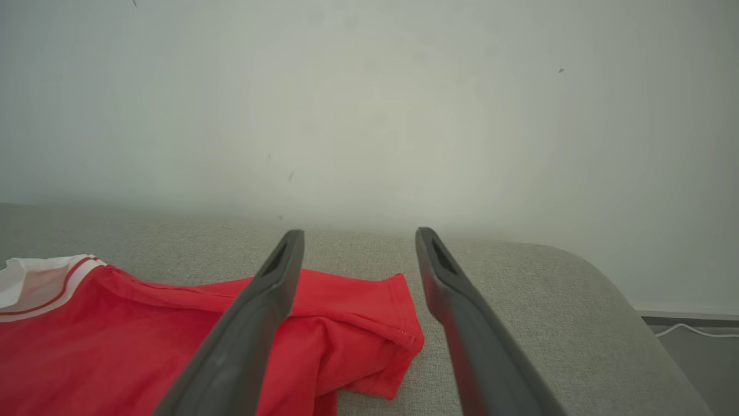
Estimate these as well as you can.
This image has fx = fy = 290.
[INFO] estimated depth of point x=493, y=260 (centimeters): 33.3
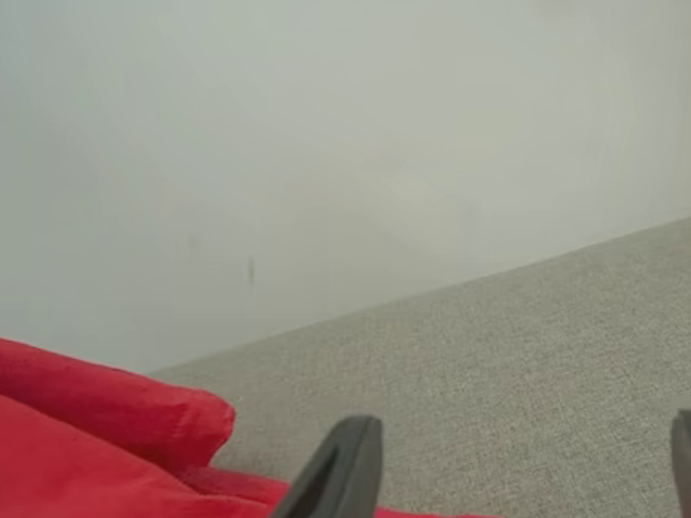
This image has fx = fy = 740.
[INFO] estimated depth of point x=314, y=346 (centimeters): 43.2
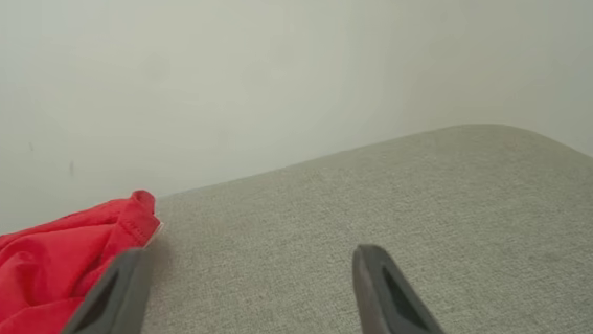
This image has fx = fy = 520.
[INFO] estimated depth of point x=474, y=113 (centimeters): 64.8
